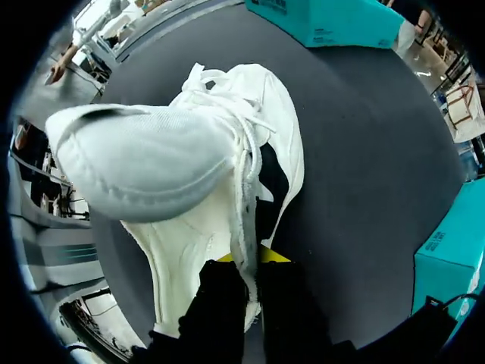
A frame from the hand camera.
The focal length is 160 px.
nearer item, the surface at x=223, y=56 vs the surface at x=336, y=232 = surface at x=336, y=232
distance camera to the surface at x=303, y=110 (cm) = 19.8
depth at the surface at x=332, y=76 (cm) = 19.9
